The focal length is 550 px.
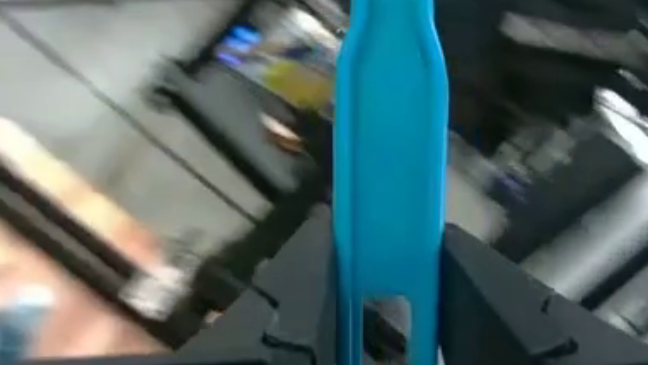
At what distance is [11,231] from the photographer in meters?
0.710

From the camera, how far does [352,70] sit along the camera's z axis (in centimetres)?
9.3

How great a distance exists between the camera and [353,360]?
0.095m

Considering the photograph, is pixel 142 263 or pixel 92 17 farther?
pixel 92 17

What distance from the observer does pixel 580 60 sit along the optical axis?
0.225 m

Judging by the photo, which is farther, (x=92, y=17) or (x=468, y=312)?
(x=92, y=17)

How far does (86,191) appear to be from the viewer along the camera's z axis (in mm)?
862

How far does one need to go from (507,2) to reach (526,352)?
194 millimetres

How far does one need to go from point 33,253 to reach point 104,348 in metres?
0.153

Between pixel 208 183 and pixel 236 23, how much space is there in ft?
6.518

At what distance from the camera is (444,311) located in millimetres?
96

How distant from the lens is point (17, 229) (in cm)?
71.6

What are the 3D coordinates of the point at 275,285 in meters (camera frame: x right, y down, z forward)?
(-0.007, 0.014, 0.077)

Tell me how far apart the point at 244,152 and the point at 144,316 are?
15.26 inches

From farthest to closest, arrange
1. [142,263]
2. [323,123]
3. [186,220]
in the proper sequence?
[186,220], [323,123], [142,263]

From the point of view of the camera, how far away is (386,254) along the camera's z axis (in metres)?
0.094

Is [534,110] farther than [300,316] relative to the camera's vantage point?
Yes

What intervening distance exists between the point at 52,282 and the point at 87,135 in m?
2.021

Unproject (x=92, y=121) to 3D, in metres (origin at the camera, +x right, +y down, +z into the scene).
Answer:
(-1.104, -0.293, 2.660)

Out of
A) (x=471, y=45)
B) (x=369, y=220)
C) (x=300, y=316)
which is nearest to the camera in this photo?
(x=300, y=316)

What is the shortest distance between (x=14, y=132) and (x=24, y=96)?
1821mm

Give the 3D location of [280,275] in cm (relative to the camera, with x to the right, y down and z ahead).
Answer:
(-0.6, 1.3, 8.1)

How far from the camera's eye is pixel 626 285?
0.665m
